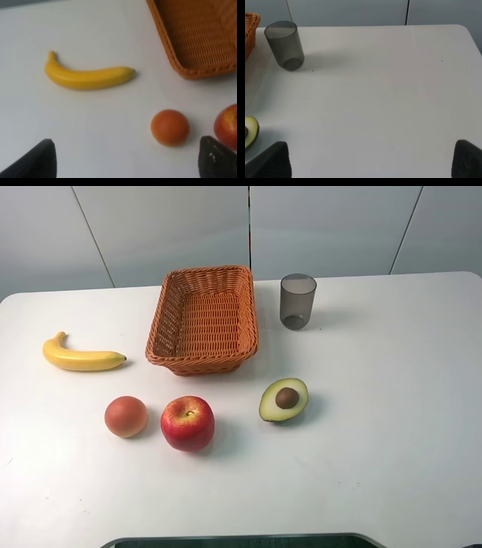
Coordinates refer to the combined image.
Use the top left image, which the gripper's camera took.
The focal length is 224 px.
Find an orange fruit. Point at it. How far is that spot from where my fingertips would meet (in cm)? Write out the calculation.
Where the fingertips would meet: at (126, 144), depth ≈ 12.4 cm
Orange fruit: at (170, 127), depth ≈ 37.2 cm
Ahead = object depth - fingertip depth = 37.2 - 12.4 = 24.8 cm
Right of the fingertips ≈ 7.9 cm
Down from the fingertips ≈ 3.1 cm
Total distance = √(ahead² + right² + down²) = √(24.8² + 7.9² + 3.1²) = 26.2 cm
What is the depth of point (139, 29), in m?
0.530
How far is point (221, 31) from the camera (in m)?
0.507
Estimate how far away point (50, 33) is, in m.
0.524
